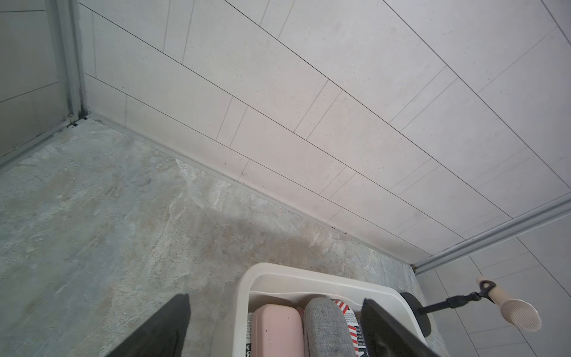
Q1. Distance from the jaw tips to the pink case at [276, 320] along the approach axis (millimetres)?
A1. 93

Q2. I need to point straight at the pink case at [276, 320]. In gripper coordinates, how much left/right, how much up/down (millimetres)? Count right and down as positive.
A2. (-1, 168)

